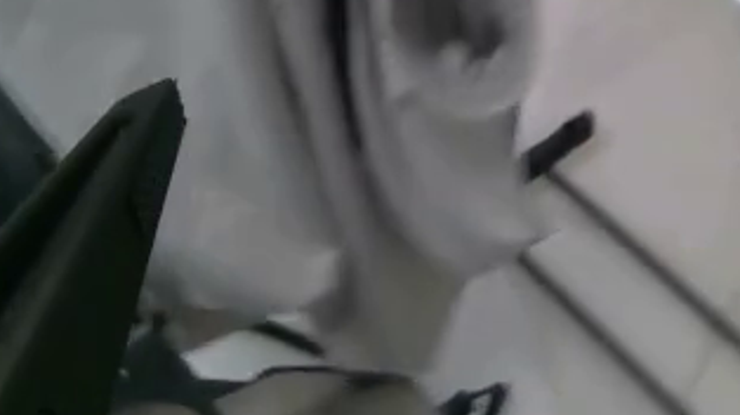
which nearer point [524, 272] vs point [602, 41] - point [524, 272]
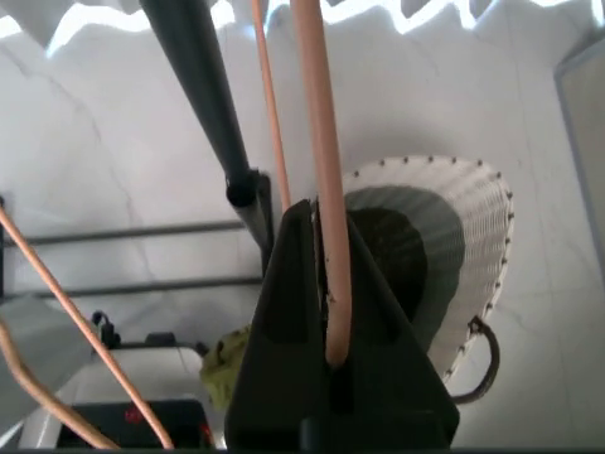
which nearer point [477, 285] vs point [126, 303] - point [477, 285]
